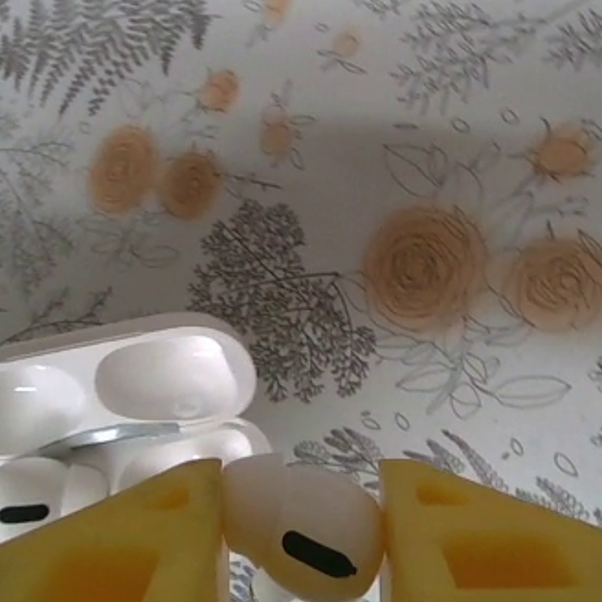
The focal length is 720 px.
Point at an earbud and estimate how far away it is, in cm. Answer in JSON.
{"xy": [301, 522], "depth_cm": 8.2}
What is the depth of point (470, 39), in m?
0.235
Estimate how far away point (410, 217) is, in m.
0.230
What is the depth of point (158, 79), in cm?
31.1
